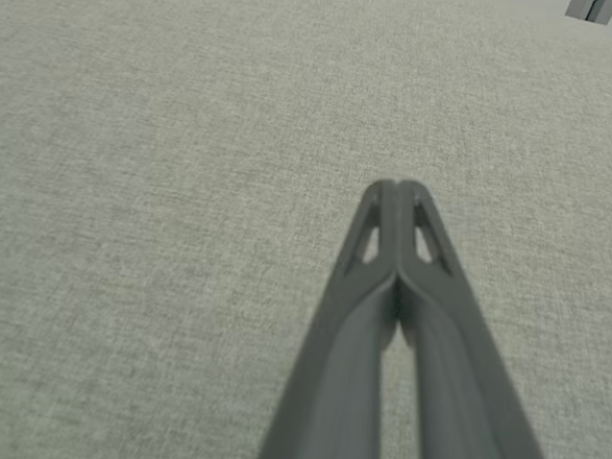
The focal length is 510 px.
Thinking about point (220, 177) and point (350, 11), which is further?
point (350, 11)

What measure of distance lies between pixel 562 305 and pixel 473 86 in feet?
0.434

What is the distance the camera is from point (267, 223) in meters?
0.193

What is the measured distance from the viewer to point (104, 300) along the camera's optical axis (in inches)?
6.86

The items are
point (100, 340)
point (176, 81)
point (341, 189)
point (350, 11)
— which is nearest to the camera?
point (100, 340)

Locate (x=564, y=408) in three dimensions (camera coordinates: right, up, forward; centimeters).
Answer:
(7.9, -5.6, 15.4)

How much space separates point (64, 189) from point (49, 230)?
18 millimetres

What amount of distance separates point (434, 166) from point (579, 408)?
0.107 meters

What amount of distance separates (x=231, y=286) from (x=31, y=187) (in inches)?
3.25

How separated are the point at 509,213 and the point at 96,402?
152 millimetres

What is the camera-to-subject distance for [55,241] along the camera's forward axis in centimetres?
18.6

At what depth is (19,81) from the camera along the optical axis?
0.238m

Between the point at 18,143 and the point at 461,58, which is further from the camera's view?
the point at 461,58

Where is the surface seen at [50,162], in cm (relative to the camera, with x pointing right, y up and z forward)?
(-9.3, 2.6, 20.8)

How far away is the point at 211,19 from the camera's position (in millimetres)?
283

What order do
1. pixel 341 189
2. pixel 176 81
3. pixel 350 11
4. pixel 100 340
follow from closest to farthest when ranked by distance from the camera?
1. pixel 100 340
2. pixel 341 189
3. pixel 176 81
4. pixel 350 11

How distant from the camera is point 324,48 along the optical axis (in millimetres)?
270

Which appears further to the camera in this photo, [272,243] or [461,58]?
[461,58]

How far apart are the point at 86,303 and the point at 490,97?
199mm

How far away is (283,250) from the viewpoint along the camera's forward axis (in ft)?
0.608

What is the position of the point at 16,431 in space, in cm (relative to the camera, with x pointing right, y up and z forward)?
(-7.2, -5.1, 15.2)

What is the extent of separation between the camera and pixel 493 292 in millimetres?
177

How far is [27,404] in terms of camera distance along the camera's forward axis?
156mm
